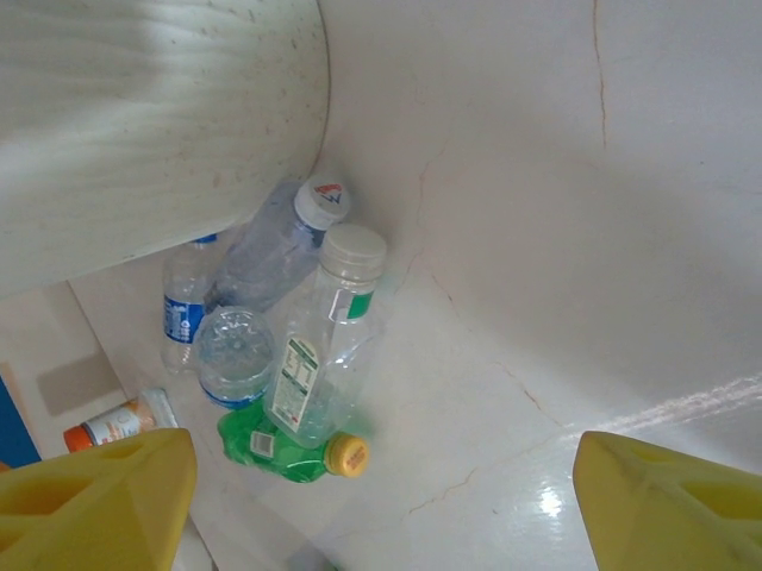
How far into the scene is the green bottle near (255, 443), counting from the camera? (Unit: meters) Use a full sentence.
Looking through the camera, the green bottle near (255, 443) is about 0.388 meters away.
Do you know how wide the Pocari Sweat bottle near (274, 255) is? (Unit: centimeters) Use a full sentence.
The real-world width of the Pocari Sweat bottle near (274, 255) is close to 5.6 centimeters.
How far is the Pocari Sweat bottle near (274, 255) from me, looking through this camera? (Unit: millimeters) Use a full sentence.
The Pocari Sweat bottle near (274, 255) is at a depth of 317 millimeters.
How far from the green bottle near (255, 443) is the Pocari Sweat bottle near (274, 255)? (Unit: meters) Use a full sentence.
The distance from the Pocari Sweat bottle near (274, 255) to the green bottle near (255, 443) is 0.171 meters.
